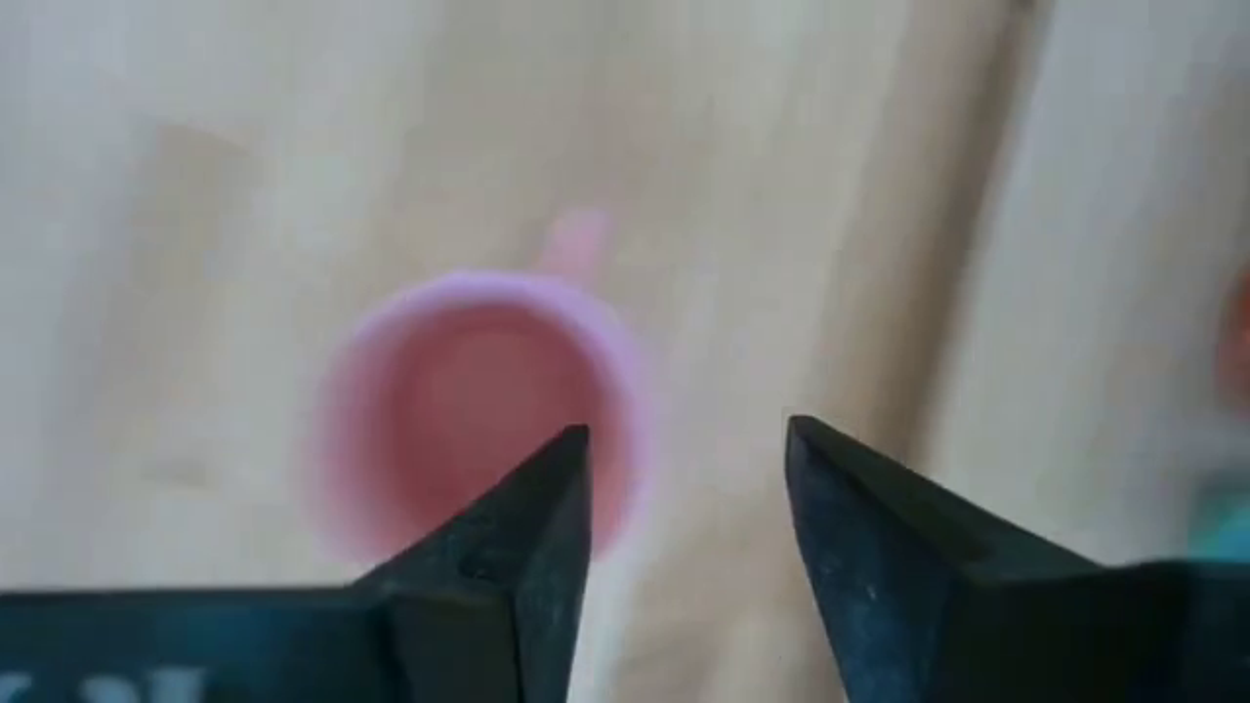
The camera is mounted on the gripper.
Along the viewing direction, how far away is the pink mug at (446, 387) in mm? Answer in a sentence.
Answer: The pink mug at (446, 387) is at a depth of 251 mm.
